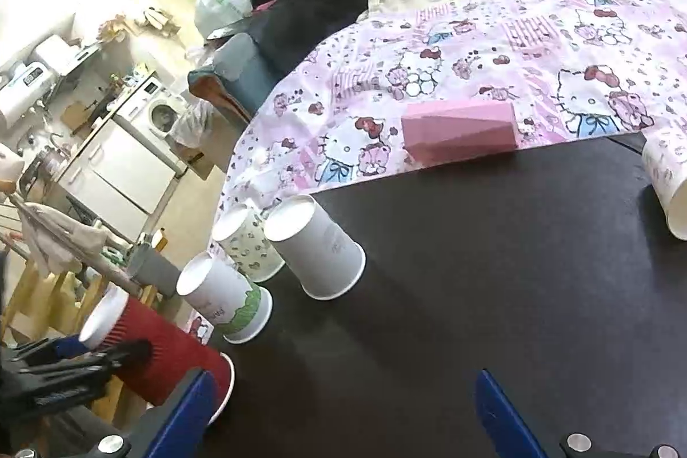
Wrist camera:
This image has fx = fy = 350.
> Work out how long the small cup seen at (324, 259) is. Measure in cm.
Looks like 10.0 centimeters.
> Does the small cup seen at (324, 259) fit in 7 centimeters of space side to side?
yes
> Please tell me the depth of the patterned bedsheet seen at (569, 60) as seen from the camera. Measure in cm.
Somewhere near 33.3 centimeters.
